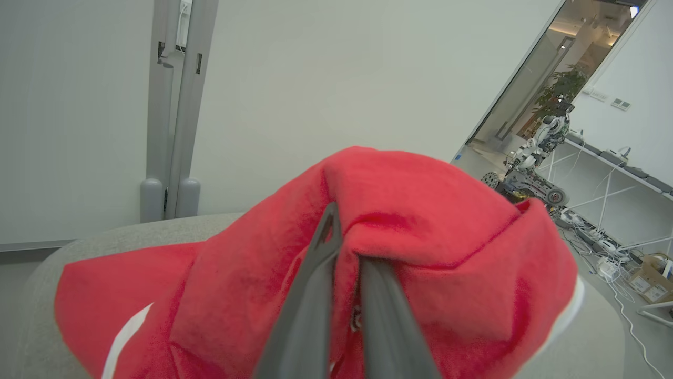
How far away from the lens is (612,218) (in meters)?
2.55

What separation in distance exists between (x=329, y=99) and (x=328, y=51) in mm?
106

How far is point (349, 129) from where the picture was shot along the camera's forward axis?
70.0 centimetres

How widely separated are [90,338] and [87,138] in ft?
1.38

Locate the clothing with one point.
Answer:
(420,221)

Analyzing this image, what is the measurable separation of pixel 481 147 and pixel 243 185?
14.504ft

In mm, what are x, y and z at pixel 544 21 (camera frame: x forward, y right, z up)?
(792, 669, 532)

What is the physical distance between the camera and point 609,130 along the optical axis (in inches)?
102.65

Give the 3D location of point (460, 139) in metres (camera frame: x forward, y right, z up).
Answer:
(1.024, 0.497, 0.192)

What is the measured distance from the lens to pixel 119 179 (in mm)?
493

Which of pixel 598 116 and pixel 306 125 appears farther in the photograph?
pixel 598 116

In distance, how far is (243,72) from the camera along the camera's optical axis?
48.7 cm

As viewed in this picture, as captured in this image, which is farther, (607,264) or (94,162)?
(607,264)

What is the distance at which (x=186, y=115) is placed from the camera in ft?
1.60

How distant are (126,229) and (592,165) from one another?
3822 millimetres

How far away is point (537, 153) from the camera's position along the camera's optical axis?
81.30 inches

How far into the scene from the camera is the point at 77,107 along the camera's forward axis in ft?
1.29

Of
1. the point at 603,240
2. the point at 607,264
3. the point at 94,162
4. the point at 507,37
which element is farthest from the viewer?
the point at 603,240
